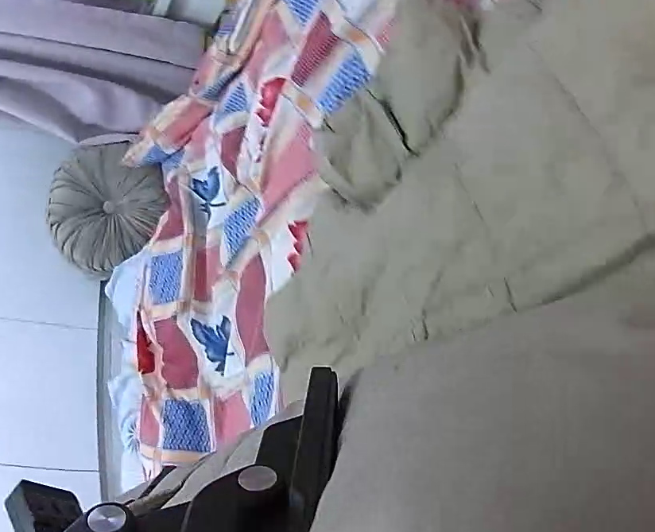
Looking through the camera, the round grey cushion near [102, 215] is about 45.9 inches away.
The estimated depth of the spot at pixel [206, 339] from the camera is 32.8 inches.
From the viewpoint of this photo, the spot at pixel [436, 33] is 13.6 inches away.
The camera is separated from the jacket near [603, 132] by 9.6 inches.
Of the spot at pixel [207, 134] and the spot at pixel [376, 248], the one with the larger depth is the spot at pixel [207, 134].
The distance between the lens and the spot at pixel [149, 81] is 46.3 inches.
